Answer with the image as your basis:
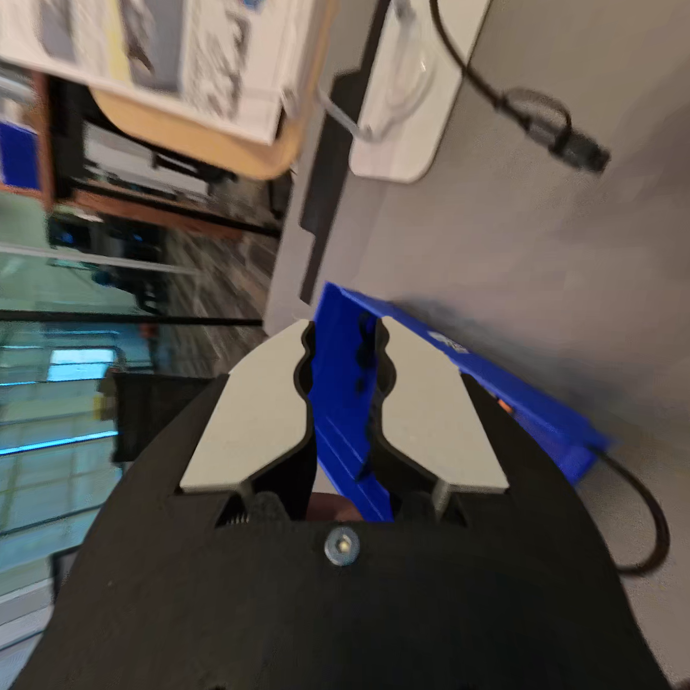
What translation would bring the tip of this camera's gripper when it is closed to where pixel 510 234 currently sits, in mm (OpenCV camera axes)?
(164, -99, 144)

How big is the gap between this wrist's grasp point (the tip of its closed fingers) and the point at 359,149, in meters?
0.424

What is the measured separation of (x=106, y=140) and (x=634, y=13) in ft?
13.665

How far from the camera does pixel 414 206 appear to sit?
0.376 meters

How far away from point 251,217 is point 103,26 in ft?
8.183

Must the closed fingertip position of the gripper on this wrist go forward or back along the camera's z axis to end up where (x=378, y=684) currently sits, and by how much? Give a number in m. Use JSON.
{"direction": "back", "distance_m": 0.106}

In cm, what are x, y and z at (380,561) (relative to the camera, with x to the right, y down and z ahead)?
(0.6, 3.5, 4.7)

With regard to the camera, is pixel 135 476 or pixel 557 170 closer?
pixel 135 476

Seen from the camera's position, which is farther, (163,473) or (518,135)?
(518,135)

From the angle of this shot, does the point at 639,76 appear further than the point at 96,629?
Yes

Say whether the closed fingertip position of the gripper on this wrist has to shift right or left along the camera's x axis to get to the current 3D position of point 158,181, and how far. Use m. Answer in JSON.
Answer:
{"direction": "left", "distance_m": 2.067}

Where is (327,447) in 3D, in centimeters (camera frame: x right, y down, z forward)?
(-2.4, 13.8, 39.2)

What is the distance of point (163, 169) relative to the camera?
315.5cm

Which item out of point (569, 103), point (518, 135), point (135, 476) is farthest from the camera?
point (518, 135)

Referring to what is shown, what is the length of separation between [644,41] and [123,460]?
1.580m

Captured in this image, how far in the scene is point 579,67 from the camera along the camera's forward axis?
243 mm

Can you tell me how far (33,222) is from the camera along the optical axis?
4490 mm

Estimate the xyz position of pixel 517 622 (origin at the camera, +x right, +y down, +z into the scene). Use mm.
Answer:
(24, 39, 41)

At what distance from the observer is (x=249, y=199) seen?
258.9 cm

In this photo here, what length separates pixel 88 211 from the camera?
2056mm

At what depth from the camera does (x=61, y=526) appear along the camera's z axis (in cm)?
395.8

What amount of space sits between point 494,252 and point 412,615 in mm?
325

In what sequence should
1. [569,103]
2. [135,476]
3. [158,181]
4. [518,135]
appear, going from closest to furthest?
[135,476] → [569,103] → [518,135] → [158,181]

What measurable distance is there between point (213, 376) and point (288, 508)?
3734mm

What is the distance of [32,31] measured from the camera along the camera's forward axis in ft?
1.050

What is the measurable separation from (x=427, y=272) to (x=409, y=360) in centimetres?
29.1

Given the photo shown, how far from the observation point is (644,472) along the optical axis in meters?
0.217
